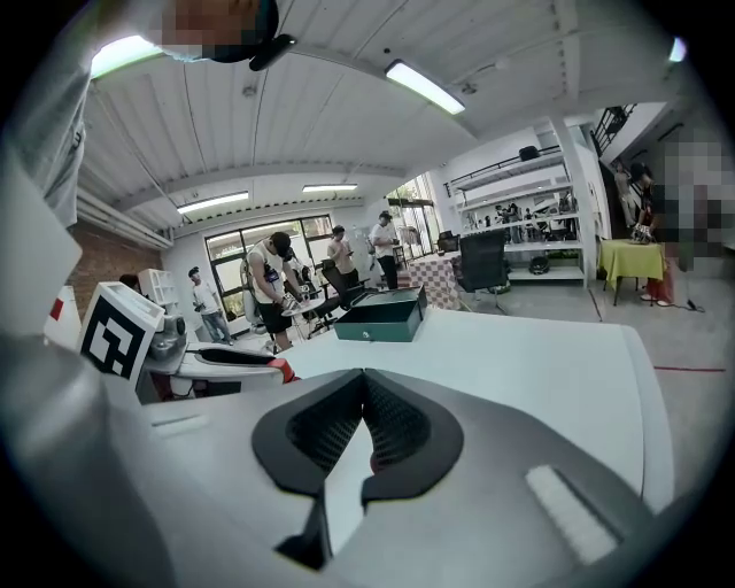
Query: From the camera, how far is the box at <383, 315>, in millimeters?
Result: around 582 mm
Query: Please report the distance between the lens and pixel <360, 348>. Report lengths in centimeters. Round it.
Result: around 45 cm
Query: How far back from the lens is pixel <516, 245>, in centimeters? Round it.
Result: around 239 cm
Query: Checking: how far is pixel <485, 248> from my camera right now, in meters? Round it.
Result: around 1.56 m
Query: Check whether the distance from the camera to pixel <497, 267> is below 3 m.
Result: yes
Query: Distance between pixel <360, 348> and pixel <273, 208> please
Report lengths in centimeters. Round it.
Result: around 475 cm
